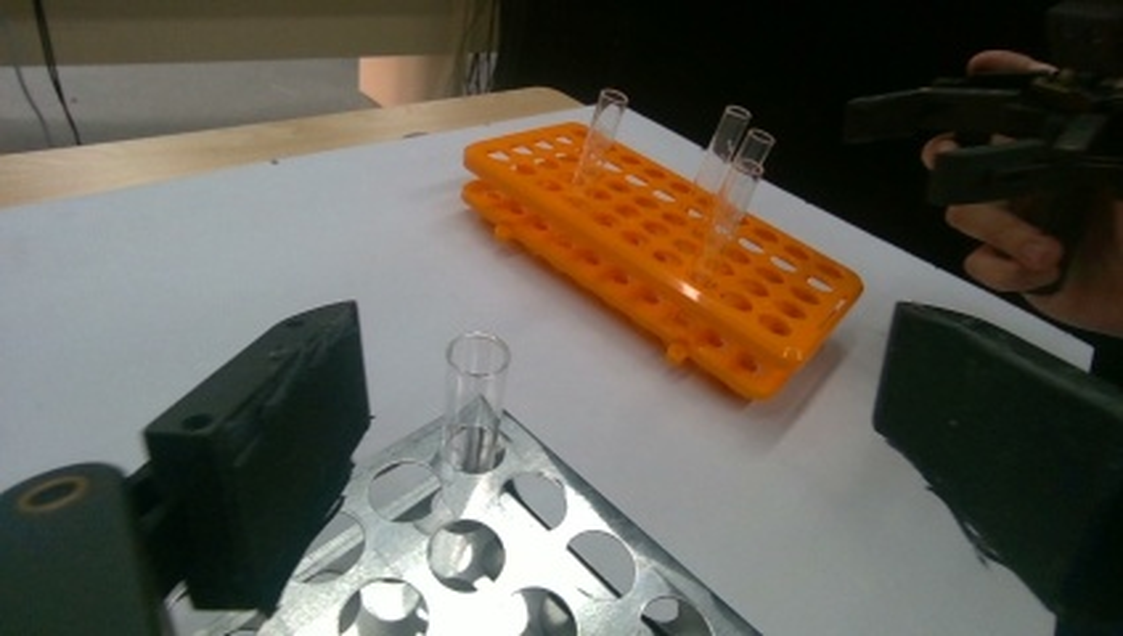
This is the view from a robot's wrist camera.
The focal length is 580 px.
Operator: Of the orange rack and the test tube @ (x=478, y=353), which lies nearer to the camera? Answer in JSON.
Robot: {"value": "test tube"}
